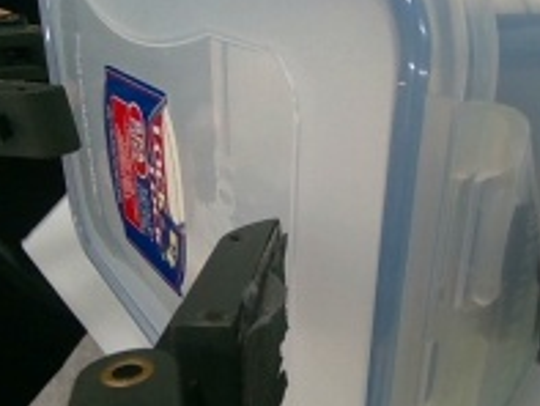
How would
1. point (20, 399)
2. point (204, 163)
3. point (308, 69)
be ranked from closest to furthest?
point (308, 69), point (204, 163), point (20, 399)

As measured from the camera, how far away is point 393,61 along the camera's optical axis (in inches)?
3.12

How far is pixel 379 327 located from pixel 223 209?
0.274 ft

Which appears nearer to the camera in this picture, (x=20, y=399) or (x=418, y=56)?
(x=418, y=56)

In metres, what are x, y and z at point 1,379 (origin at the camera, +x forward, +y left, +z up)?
(1.246, 0.521, -0.350)

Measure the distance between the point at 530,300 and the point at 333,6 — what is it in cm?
5.9

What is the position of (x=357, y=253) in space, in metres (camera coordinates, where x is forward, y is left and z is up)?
(0.091, -0.014, -0.008)

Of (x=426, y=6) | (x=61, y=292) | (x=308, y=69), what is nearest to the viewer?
(x=426, y=6)

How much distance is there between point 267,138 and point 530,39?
2.18 inches

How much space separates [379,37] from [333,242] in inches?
1.33

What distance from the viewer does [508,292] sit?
0.297 ft

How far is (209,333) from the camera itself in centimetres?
7.2

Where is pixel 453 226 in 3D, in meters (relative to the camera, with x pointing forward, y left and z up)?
(0.082, -0.026, -0.003)

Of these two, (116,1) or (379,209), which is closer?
(379,209)

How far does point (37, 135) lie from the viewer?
203 mm

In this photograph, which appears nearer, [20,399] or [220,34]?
[220,34]

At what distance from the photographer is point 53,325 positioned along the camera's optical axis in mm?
1255

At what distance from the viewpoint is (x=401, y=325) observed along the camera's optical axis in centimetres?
8.5

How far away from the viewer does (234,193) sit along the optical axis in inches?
6.06

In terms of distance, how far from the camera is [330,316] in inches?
4.01

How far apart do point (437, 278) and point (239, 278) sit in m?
0.028

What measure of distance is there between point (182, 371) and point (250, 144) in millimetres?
71

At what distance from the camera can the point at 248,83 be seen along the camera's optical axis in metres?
0.129
